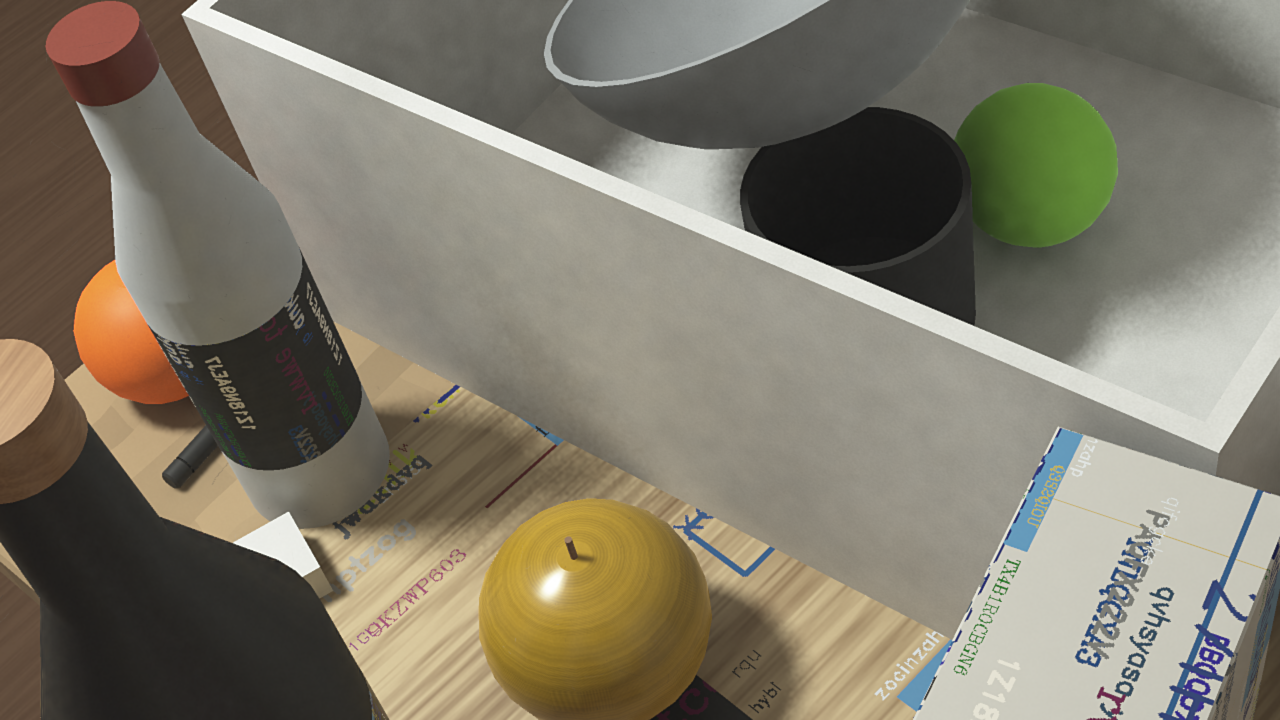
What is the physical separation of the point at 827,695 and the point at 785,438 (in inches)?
3.77

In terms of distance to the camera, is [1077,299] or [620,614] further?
[1077,299]

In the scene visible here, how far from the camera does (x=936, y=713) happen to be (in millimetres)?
428

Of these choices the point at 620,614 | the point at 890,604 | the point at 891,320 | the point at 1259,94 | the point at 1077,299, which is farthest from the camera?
the point at 1259,94

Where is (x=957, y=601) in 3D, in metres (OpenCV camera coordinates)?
(0.108, 0.082, 0.607)

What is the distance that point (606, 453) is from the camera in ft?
2.296

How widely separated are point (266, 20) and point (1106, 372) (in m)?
0.349

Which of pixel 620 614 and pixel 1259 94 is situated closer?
pixel 620 614

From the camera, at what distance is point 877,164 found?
28.12 inches

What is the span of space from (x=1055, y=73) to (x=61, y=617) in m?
0.539

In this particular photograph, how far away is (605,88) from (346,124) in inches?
3.66

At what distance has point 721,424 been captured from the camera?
2.039 feet

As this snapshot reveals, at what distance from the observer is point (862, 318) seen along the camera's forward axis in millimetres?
518

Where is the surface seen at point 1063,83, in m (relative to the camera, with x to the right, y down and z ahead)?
(0.188, -0.123, 0.792)

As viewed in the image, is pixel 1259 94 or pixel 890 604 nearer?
pixel 890 604

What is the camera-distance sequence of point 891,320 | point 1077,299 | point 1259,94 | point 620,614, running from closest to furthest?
point 891,320
point 620,614
point 1077,299
point 1259,94

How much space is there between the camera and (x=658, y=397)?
0.637 meters

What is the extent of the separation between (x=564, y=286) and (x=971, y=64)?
0.281 metres

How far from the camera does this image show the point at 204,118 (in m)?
1.920

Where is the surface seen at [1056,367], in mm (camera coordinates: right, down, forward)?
(113, 2, 486)

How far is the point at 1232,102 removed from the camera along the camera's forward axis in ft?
2.520

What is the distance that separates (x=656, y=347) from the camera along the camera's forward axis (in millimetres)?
610

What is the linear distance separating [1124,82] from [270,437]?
15.79 inches
